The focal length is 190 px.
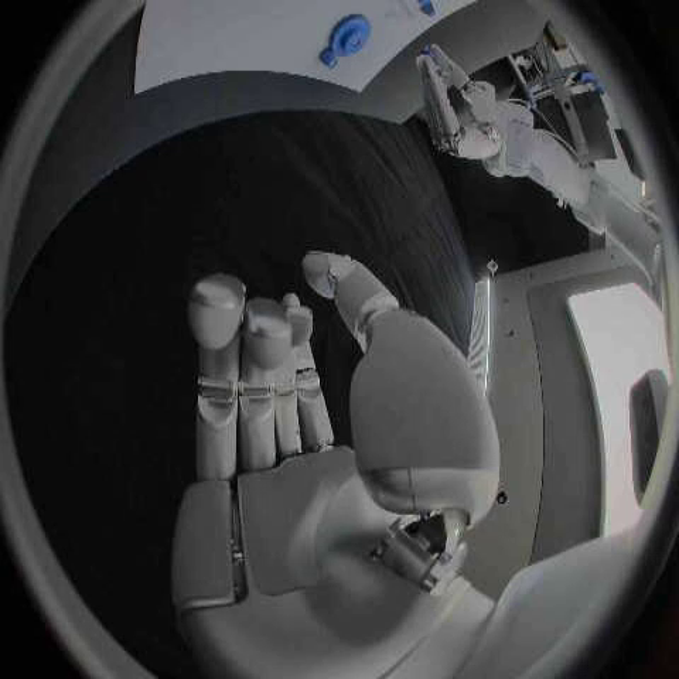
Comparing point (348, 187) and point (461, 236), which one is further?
point (461, 236)

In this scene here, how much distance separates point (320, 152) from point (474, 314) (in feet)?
8.027

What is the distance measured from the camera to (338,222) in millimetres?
762

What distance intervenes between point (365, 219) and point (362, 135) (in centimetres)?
57.0

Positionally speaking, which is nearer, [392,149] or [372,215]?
[372,215]

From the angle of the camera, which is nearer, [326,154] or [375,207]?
[326,154]

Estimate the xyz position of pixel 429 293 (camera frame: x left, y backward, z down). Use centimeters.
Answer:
(-66.5, -125.4, -26.0)

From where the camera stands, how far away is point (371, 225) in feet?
2.961

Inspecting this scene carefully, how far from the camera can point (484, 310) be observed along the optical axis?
6.757 feet

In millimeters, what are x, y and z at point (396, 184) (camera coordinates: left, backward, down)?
(-424, -1130, -862)

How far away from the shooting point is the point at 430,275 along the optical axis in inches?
51.43

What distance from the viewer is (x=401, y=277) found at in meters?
1.028

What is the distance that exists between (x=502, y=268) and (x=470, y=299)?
2.859 ft

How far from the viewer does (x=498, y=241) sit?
202.5 centimetres

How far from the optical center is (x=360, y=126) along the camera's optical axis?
36.87 inches

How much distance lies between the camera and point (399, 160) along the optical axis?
1.216m

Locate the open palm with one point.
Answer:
[304, 426]

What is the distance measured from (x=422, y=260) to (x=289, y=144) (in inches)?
40.51
